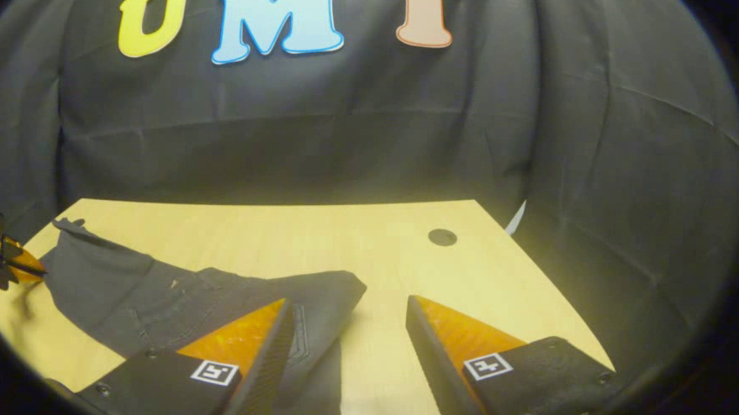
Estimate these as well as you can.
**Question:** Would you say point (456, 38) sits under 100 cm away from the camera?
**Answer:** yes

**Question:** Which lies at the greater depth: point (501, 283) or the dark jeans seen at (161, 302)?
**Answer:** point (501, 283)

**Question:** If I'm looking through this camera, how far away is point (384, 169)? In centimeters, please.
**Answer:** Estimated at 76.5 cm.

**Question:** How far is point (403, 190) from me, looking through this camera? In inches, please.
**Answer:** 31.5 in.

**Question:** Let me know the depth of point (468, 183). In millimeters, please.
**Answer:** It's roughly 792 mm from the lens.

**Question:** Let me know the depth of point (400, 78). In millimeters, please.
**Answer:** Close to 645 mm.

